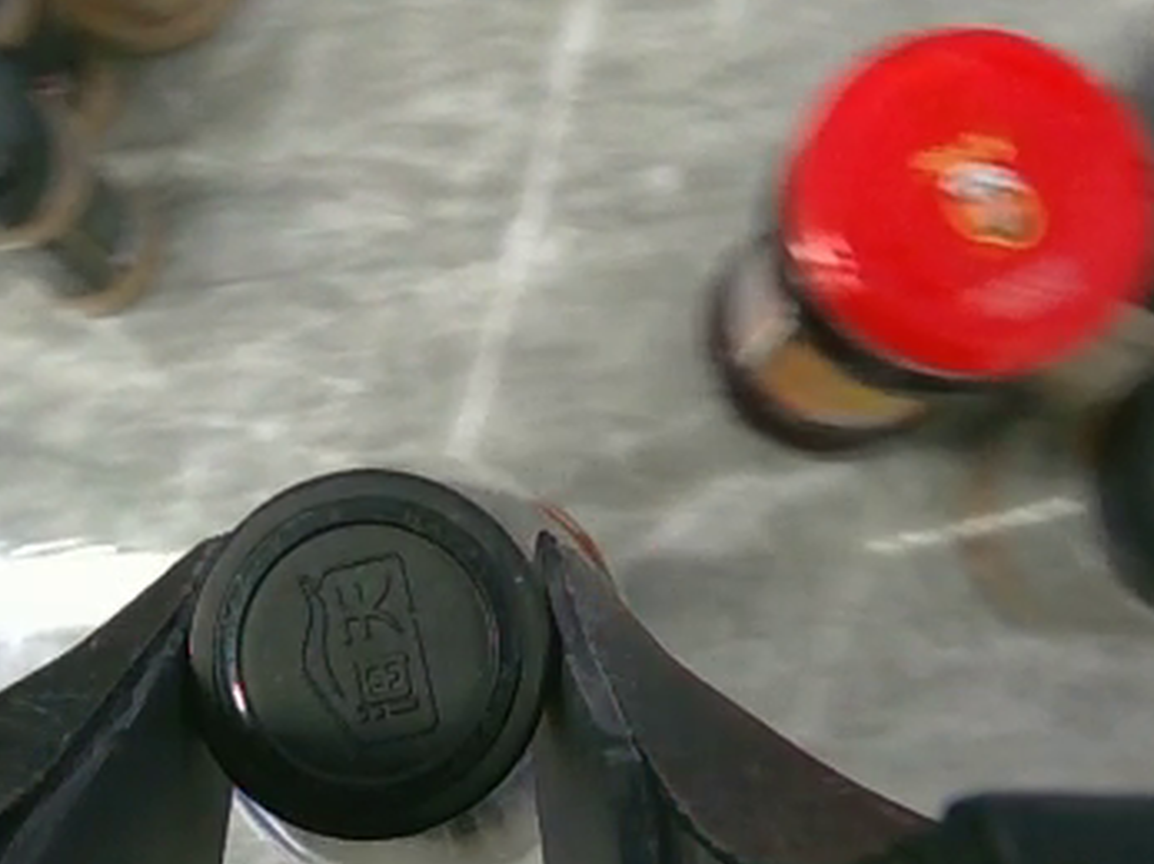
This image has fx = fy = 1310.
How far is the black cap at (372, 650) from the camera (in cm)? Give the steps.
Real size ≈ 3.2 cm
Edges: (372, 473), (372, 839)
Size in the image = 839 − 473 = 366 px
Depth = focal length × real size / size in the image = 1310 × 3.2 / 366 = 11.5 cm
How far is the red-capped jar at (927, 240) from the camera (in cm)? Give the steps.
Real size ≈ 6.3 cm
Edges: (854, 68), (989, 383)
Size in the image = √((989 − 854)² + (383 − 68)²) = 343 px
Depth = focal length × real size / size in the image = 1310 × 6.3 / 343 = 24.1 cm
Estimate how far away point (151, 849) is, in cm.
9.7
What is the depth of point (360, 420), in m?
0.376
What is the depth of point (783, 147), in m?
0.381
